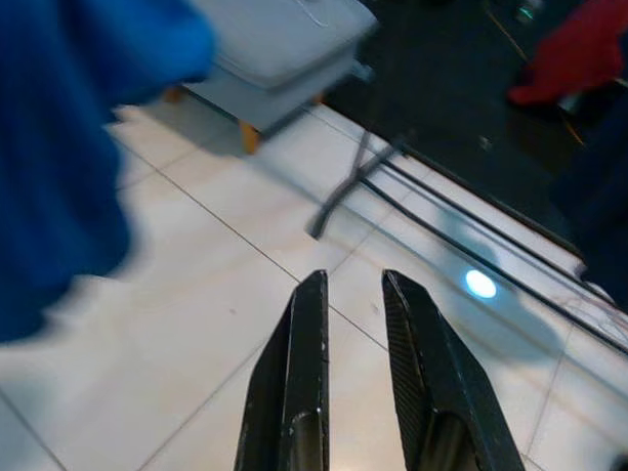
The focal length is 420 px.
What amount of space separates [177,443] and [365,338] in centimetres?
40.7

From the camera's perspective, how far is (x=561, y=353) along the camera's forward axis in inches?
36.76

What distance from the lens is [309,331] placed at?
81 millimetres

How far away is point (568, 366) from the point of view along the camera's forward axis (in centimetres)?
91.6

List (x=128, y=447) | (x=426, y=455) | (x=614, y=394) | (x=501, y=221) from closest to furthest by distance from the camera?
(x=426, y=455)
(x=128, y=447)
(x=614, y=394)
(x=501, y=221)

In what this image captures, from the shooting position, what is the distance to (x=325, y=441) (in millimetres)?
70

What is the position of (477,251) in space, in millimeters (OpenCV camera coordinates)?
(430, 41, 1081)

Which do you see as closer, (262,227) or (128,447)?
(128,447)

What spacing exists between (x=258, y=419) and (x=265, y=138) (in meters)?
1.217

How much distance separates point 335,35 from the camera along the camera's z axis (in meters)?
1.017

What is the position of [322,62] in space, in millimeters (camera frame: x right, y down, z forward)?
(20, -439, 1040)

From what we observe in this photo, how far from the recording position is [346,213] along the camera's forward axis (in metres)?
1.100

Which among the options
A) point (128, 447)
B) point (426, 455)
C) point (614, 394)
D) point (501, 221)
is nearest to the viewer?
point (426, 455)

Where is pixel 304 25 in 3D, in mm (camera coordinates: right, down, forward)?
(-23, -514, 998)

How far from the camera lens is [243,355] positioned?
0.833 metres

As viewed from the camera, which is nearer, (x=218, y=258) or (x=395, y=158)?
(x=218, y=258)

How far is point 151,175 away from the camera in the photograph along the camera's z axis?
3.506ft

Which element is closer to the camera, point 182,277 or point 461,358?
point 461,358

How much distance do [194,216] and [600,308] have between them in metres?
1.035

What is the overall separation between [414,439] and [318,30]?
107.0cm

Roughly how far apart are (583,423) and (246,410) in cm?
102.4

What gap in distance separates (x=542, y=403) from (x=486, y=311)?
216mm

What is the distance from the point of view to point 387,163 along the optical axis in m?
1.154
